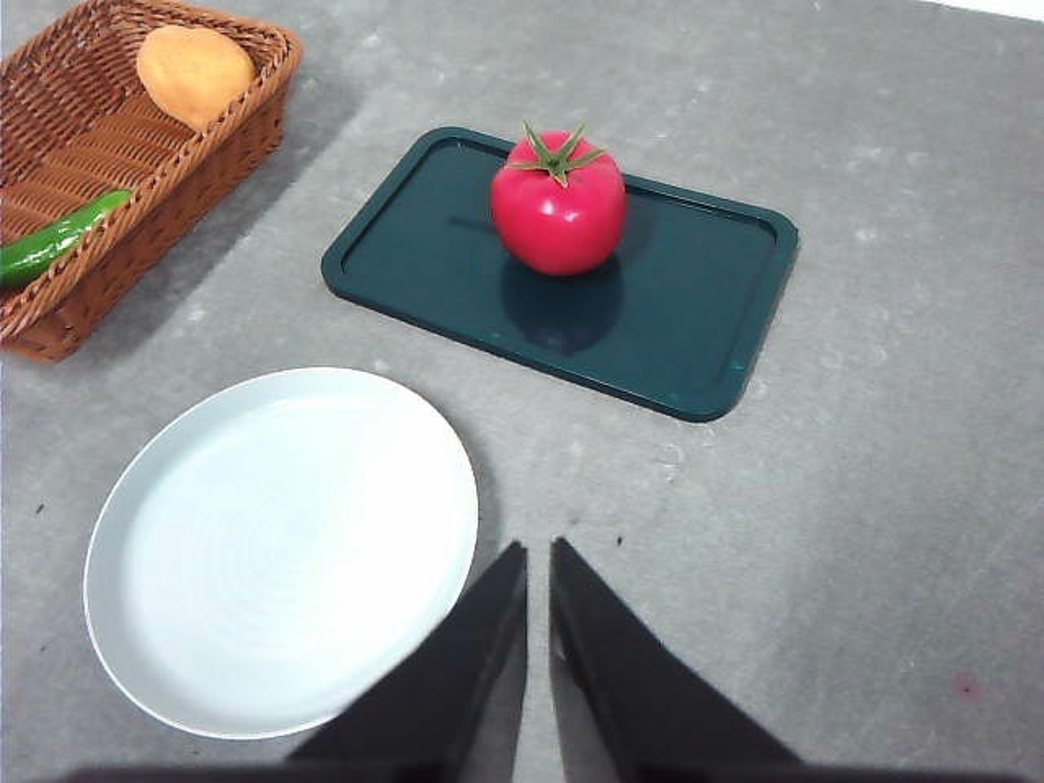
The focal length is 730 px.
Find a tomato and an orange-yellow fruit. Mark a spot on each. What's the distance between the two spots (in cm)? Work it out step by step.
Tomato: at (557, 196), depth ~ 39.7 cm
Orange-yellow fruit: at (193, 69), depth ~ 48.0 cm
Offset in the image plane ~ 25.6 cm
Depth offset = 48.0 - 39.7 = 8.3 cm
Total distance = sqrt(offset in the image plane**2 + depth offset**2) = sqrt(25.6**2 + 8.3**2) = 26.9 cm
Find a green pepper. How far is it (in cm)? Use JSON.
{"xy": [30, 253], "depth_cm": 43.7}
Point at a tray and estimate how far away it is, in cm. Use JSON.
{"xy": [661, 330], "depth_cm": 42.2}
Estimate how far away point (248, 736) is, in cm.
30.1
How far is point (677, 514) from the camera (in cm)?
36.5
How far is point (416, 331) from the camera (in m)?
0.436
